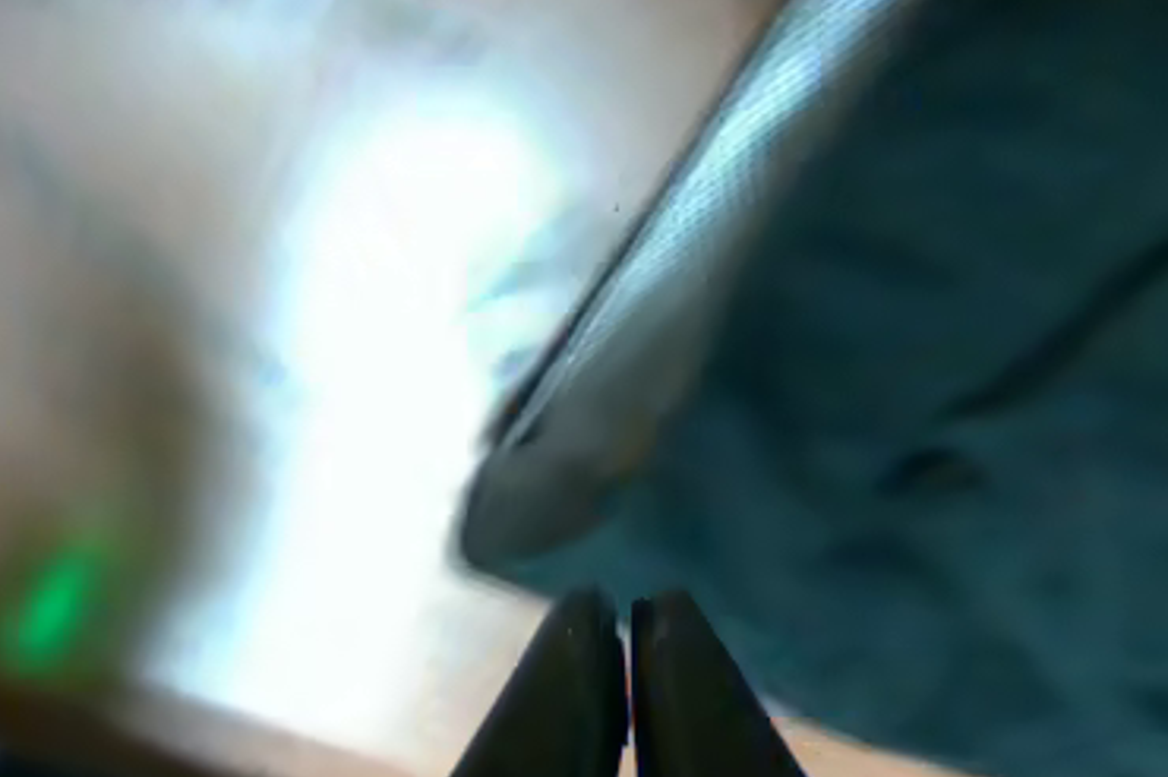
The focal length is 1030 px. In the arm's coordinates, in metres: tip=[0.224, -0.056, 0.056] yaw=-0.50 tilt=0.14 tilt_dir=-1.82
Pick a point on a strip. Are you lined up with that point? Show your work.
Strip: at (715, 216)
Spot straight below the gripper: (605, 252)
Offset right in the picture ≈ 0.015 m
Offset up in the picture ≈ 0.007 m
Picture right, in the arm's axes = (cos(yaw), sin(yaw)) = (cos(-0.50), sin(-0.50)) = (0.878, -0.479)
Picture up, in the arm's axes = (-sin(yaw), cos(yaw)) = (0.479, 0.878)
Move = offset right * picture right + offset up * picture up = 0.015 * (0.878, -0.479) + 0.007 * (0.479, 0.878) = (0.017, -0.001) m
Target = tip + move = (0.224, -0.056) + (0.017, -0.001) = (0.241, -0.057) m
Distance to move = sqrt(0.017^2 + (-0.001)^2) = 0.017 m
Lined up (within 0.02 m)? 0.017 < 0.02, so yes
